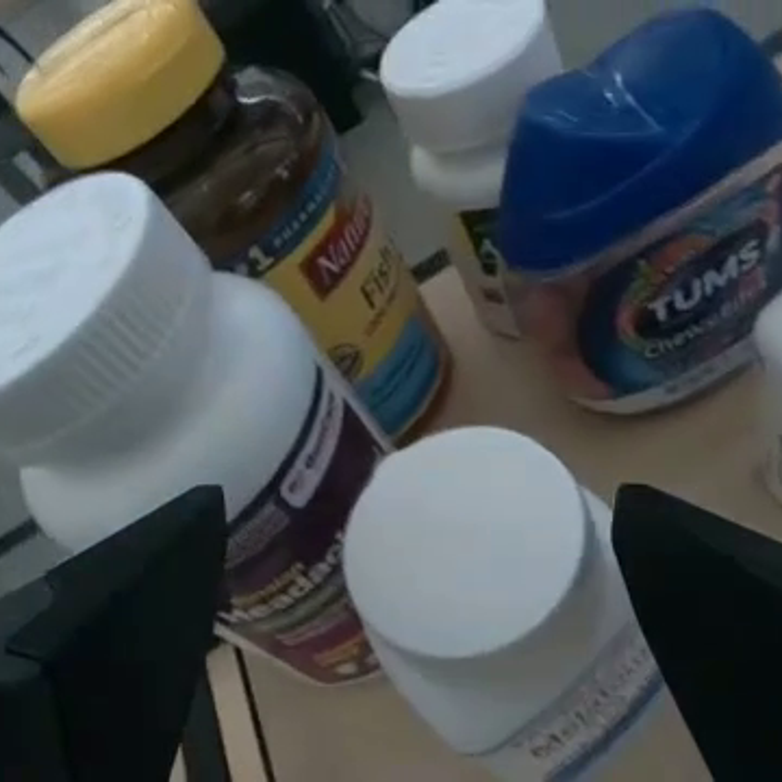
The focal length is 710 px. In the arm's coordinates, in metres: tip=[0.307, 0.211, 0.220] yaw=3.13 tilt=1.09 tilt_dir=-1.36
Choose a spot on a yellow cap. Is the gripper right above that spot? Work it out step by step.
Yellow cap: pixel (122, 74)
Spot straight below the gripper: (430, 531)
Gap right in the image ≈ -0.042 m
Gap up in the image ≈ 0.087 m
Image right, in the arm's axes = (cos(yaw), sin(yaw)) = (cos(3.13), sin(3.13)) = (-1.000, 0.012)
Image up, in the arm's axes = (-sin(yaw), cos(yaw)) = (-0.012, -1.000)
Move = gap right × image right + gap up × image up = -0.042 × (-1.000, 0.012) + 0.087 × (-0.012, -1.000) = (0.041, -0.088) m
New position = tip + move = (0.307, 0.211) + (0.041, -0.088) = (0.348, 0.123) m
Length of the move = √(0.041² + (-0.088)²) = 0.097 m
Lined up (within 0.02 m)? 0.097 ≥ 0.02, so no
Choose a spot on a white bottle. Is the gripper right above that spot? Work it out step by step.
White bottle: pixel (118, 366)
Spot straight below the gripper: (430, 531)
Gap right in the image ≈ -0.035 m
Gap up in the image ≈ 0.016 m
Image right, in the arm's axes = (cos(yaw), sin(yaw)) = (cos(3.13), sin(3.13)) = (-1.000, 0.012)
Image up, in the arm's axes = (-sin(yaw), cos(yaw)) = (-0.012, -1.000)
Move = gap right × image right + gap up × image up = -0.035 × (-1.000, 0.012) + 0.016 × (-0.012, -1.000) = (0.035, -0.016) m
New position = tip + move = (0.307, 0.211) + (0.035, -0.016) = (0.342, 0.195) m
Length of the move = √(0.035² + (-0.016)²) = 0.038 m
Lined up (within 0.02 m)? 0.038 ≥ 0.02, so no
